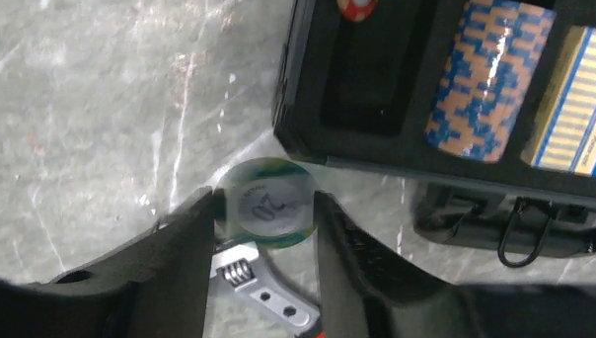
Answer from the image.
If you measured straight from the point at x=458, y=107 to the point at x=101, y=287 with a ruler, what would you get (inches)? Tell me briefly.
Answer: About 6.5 inches.
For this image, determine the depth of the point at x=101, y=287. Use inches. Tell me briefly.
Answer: That's 2.6 inches.
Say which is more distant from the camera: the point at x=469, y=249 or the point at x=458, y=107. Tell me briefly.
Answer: I'd go with the point at x=469, y=249.
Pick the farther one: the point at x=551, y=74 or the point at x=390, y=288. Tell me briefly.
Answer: Farther: the point at x=551, y=74
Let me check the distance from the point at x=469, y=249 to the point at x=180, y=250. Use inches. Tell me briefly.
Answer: approx 10.0 inches
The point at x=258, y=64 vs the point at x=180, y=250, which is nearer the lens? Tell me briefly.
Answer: Should be the point at x=180, y=250.
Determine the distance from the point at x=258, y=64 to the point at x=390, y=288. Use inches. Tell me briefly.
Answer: About 7.2 inches apart.
